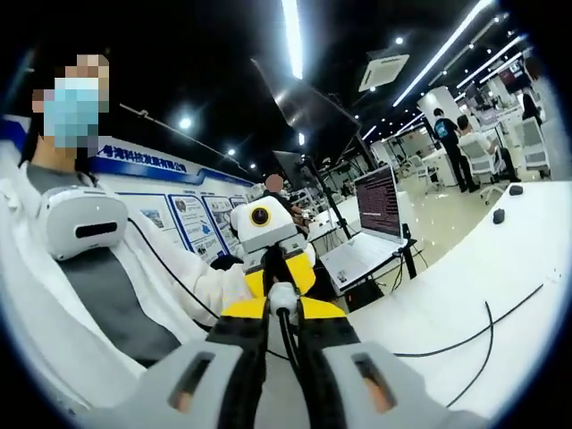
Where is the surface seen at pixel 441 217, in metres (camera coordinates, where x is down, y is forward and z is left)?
(0.025, 2.153, -2.347)

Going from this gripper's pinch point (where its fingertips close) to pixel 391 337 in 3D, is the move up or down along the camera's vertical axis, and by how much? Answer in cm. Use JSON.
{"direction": "down", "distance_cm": 25.2}

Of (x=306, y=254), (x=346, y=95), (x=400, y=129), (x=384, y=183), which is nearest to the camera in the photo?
(x=306, y=254)

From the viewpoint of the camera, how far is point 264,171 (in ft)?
16.71

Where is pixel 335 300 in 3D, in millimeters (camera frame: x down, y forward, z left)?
(897, 1806, -519)

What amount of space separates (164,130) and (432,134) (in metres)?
6.46

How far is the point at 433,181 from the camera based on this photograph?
10.969 ft

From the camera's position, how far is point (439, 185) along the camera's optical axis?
325.5 centimetres

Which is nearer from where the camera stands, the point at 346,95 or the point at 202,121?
the point at 202,121

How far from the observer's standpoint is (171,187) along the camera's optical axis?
2.06 m

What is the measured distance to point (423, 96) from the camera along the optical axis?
3.58m

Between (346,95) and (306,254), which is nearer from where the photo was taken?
(306,254)

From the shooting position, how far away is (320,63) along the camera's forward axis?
2.13 metres

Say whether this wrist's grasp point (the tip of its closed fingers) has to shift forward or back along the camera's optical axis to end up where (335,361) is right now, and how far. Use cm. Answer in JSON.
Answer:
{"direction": "back", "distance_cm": 7.3}

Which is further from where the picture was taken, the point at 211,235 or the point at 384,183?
the point at 211,235

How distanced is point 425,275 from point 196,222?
7.673 ft

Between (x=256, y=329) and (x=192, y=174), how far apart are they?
305.4cm

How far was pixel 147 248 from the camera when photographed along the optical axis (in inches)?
11.37

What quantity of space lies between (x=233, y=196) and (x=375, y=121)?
4.37 m

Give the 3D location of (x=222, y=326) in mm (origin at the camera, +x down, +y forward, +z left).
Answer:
(51, 73, 29)

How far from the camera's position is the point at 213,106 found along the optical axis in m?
2.38

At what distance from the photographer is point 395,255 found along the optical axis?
0.48m

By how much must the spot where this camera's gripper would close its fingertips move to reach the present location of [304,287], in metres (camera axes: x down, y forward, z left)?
(-0.007, 0.013, -0.010)

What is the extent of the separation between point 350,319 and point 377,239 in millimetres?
308

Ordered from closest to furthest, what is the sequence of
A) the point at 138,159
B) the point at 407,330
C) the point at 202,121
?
the point at 407,330 → the point at 138,159 → the point at 202,121

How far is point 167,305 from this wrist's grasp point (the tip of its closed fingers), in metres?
0.25

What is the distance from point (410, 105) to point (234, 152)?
17.594ft
